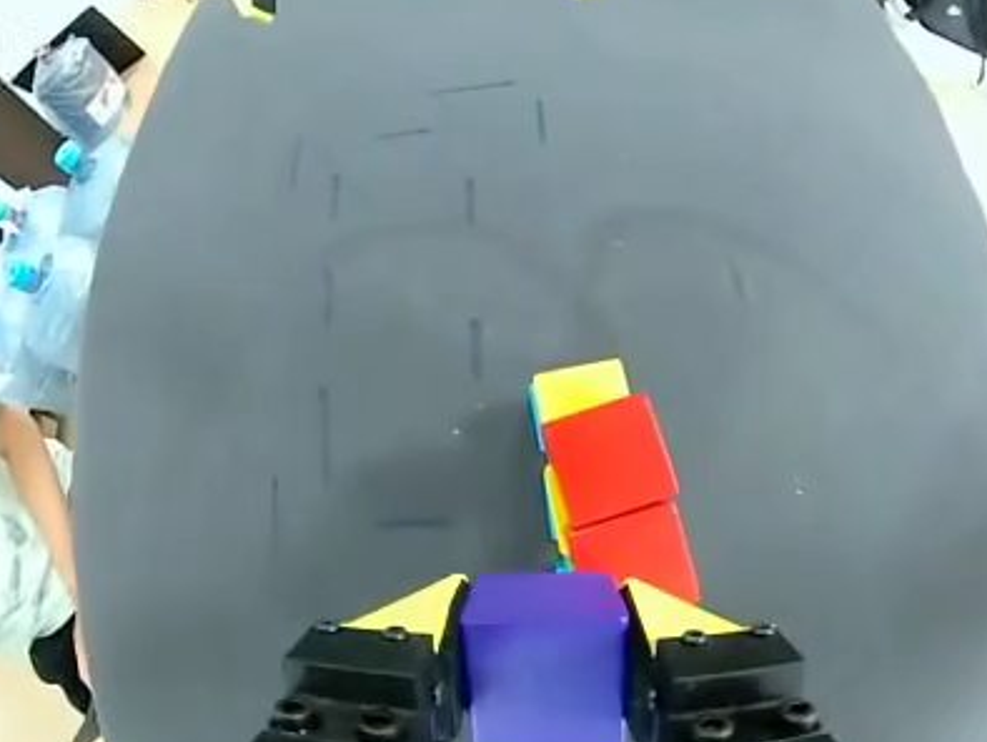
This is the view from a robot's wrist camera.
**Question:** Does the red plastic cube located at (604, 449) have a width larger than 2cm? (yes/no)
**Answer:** yes

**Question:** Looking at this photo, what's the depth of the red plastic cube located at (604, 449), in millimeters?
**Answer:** 143mm

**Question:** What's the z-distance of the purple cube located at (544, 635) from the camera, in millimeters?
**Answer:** 87mm

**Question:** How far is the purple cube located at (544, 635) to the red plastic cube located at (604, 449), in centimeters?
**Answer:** 6.4cm

